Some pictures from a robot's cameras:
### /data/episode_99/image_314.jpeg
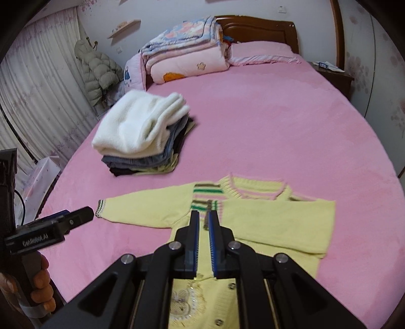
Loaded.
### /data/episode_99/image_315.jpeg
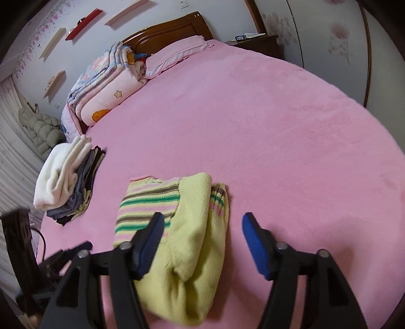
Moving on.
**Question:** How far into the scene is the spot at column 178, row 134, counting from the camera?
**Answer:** 34.2 centimeters.

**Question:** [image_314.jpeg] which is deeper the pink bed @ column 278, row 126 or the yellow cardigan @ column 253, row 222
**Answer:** The pink bed.

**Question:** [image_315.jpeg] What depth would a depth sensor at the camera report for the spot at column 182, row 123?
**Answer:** 36.2 centimeters.

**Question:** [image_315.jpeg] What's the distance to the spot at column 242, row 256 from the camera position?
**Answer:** 14.6 centimeters.

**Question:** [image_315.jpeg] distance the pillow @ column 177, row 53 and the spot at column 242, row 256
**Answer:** 128.3 centimeters.

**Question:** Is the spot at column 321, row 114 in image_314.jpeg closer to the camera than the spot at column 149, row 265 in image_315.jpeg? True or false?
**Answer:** False.

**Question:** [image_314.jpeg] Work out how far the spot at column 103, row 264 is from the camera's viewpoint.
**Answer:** 26.0 centimeters.

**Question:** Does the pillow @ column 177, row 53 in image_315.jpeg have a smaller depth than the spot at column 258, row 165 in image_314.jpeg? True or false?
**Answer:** False.

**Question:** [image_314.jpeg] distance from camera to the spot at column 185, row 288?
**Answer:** 20.7 centimeters.

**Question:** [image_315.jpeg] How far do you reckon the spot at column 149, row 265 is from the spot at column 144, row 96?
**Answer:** 82.9 centimeters.

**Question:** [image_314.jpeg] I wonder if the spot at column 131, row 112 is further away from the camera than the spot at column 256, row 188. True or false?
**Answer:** True.

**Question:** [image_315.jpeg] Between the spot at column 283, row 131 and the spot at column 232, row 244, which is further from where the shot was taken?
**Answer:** The spot at column 283, row 131.

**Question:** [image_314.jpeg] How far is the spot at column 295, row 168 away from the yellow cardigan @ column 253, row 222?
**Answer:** 17.1 centimeters.

